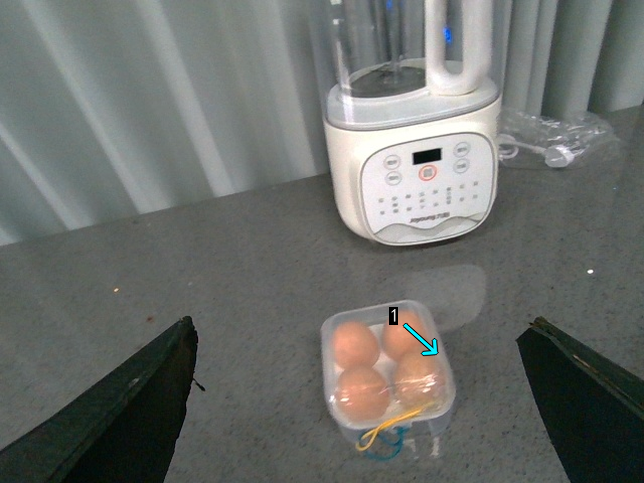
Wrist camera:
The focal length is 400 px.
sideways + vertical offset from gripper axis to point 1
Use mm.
Right 79 mm / down 155 mm.

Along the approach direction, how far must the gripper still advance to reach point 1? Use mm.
Around 150 mm.

